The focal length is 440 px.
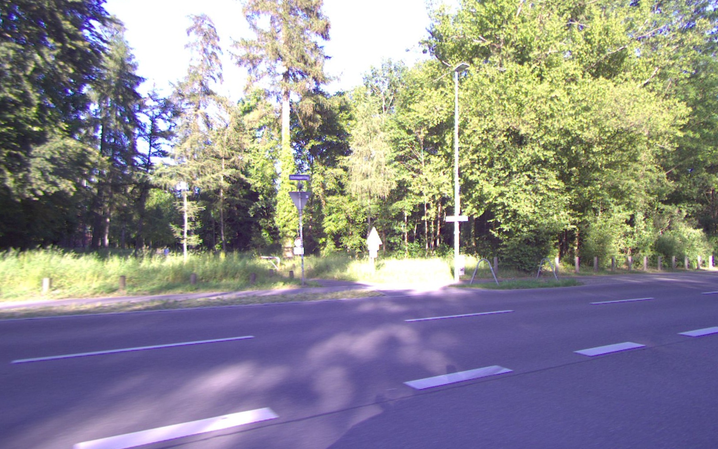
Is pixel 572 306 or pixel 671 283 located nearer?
pixel 572 306

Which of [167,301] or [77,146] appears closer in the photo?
[167,301]

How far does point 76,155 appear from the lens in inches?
673

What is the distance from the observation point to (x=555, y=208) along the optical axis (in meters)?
21.1

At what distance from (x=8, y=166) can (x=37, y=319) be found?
10.1m

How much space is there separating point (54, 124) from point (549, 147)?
20562 mm

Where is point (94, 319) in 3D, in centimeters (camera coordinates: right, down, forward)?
(-459, 159, 740)

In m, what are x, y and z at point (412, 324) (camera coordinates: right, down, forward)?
(0.93, 1.70, 7.78)

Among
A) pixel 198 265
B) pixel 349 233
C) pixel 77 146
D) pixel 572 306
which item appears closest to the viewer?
pixel 572 306

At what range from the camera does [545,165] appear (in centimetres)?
2003

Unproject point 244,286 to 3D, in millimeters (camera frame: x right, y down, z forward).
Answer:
(-3705, 1925, 13946)

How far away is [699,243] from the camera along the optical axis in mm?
31572

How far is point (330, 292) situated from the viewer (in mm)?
11829

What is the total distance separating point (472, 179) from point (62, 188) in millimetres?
18294

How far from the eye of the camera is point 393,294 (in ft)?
39.0

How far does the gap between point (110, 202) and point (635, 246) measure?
44.8m

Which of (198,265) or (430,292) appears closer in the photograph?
(430,292)

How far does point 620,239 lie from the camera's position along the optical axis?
28.2 meters

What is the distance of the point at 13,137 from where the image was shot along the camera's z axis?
14.6 metres

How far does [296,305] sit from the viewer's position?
31.7 ft

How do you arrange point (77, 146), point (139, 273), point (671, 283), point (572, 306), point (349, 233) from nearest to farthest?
point (572, 306), point (139, 273), point (77, 146), point (671, 283), point (349, 233)

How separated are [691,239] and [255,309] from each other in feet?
111

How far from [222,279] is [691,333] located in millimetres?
12459
